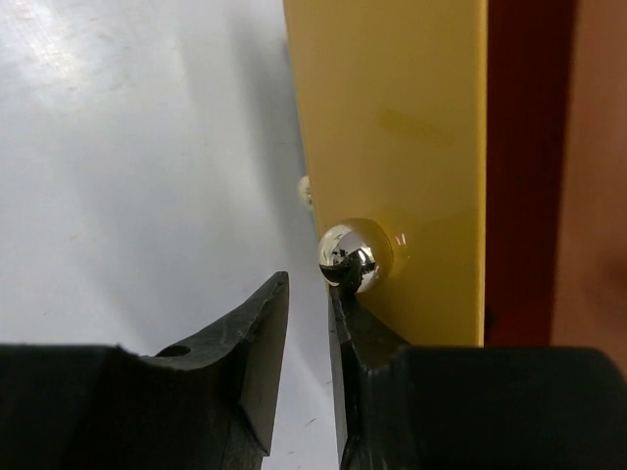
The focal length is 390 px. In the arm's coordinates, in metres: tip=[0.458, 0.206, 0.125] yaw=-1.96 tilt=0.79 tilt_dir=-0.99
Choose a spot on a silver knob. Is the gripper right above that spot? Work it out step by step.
Silver knob: pixel (354, 249)
Going straight down, the gripper lands at: (229, 227)
Offset right in the picture ~ -0.005 m (measured parallel to the ground, though from here the point appears right of the landing spot)
Offset up in the picture ~ 0.024 m (measured parallel to the ground, though from here the point appears below the landing spot)
Picture right, in the arm's axes = (cos(yaw), sin(yaw)) = (cos(-1.96), sin(-1.96)) = (-0.379, -0.925)
Picture up, in the arm's axes = (-sin(yaw), cos(yaw)) = (0.925, -0.379)
Move = offset right * picture right + offset up * picture up = -0.005 * (-0.379, -0.925) + 0.024 * (0.925, -0.379) = (0.024, -0.004) m
New position = tip + move = (0.458, 0.206) + (0.024, -0.004) = (0.482, 0.202) m
Distance to move = sqrt(0.024**2 + (-0.004)**2) = 0.024 m
Lined up (within 0.02 m)? 0.024 >= 0.02, so no
